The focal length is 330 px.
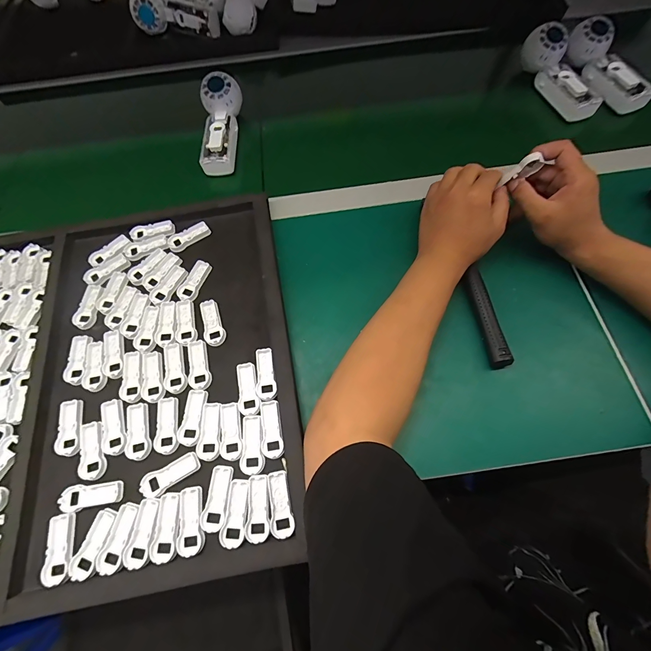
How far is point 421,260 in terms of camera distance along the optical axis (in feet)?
1.18

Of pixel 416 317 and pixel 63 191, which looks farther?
pixel 63 191

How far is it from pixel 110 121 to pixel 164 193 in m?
0.16

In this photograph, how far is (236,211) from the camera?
0.44 m

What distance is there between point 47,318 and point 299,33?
64.8cm

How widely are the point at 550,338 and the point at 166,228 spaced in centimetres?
49.5

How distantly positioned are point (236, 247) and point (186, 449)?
0.24 metres

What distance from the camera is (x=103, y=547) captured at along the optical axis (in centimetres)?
30.1

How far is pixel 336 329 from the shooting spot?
1.300 ft

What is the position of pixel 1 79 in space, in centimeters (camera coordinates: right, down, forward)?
(-58.7, -44.7, 59.5)

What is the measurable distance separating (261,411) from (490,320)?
0.27m

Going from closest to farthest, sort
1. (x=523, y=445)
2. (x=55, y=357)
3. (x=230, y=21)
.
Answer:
1. (x=523, y=445)
2. (x=55, y=357)
3. (x=230, y=21)

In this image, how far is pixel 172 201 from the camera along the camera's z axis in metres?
0.80

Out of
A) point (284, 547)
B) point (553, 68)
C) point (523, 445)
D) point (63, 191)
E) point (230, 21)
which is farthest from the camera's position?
point (63, 191)

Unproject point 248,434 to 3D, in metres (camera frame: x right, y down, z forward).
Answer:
(-0.079, 0.111, 0.336)

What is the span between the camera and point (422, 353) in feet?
1.09

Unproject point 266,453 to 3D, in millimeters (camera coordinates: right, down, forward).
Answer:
(-59, 128, 328)

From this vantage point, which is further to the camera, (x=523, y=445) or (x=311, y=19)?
(x=311, y=19)

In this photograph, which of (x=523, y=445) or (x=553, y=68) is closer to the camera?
(x=523, y=445)

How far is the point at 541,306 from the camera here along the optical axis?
391 millimetres

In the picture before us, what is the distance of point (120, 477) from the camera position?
326 millimetres

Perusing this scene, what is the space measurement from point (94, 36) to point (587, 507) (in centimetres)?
110.9

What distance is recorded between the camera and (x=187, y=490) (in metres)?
0.32
